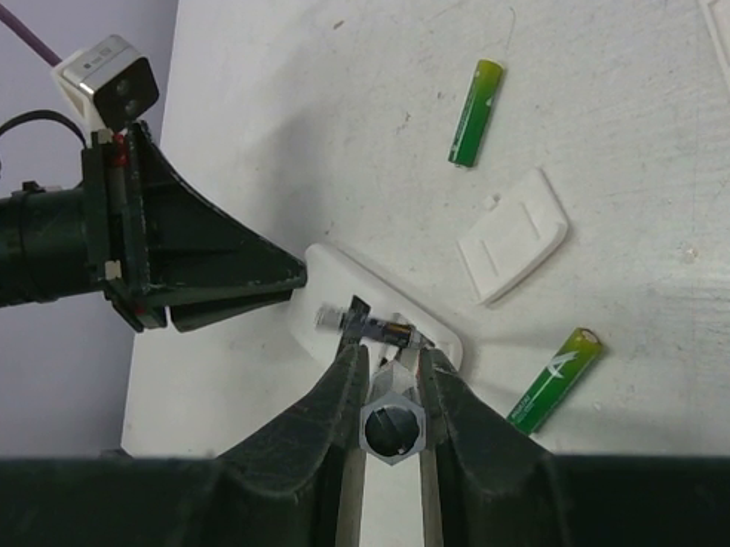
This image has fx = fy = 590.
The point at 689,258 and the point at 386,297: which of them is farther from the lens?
the point at 386,297
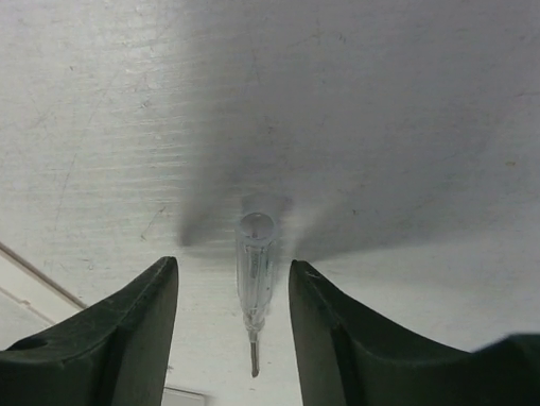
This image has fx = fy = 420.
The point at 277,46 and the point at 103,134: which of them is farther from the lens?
the point at 103,134
